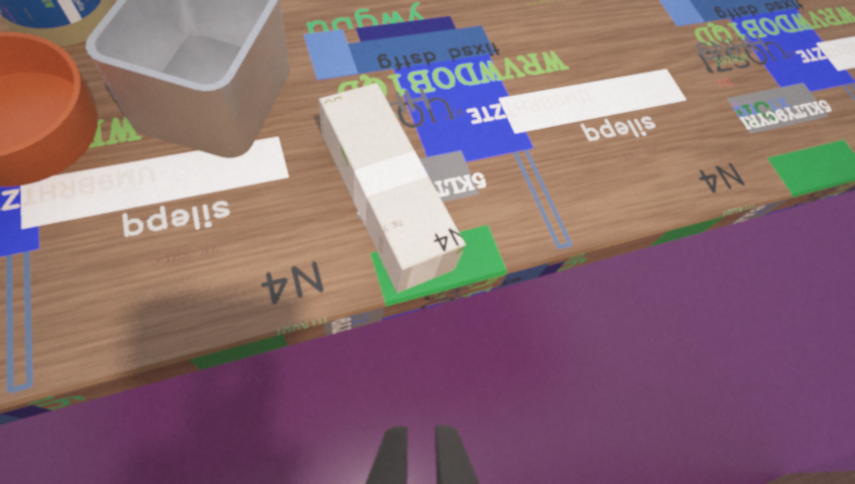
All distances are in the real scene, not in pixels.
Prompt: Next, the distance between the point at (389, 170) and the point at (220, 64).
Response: ~15.3 cm

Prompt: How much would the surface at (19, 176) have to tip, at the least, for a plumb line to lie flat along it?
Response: ~7°

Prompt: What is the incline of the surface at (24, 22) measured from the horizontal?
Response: ~89°

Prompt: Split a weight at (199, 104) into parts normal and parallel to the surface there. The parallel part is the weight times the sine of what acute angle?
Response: ~90°

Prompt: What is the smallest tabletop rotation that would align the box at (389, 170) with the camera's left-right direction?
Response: ~64°

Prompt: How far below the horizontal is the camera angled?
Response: ~63°

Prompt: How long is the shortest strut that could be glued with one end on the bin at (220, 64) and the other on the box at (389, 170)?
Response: ~3.8 cm

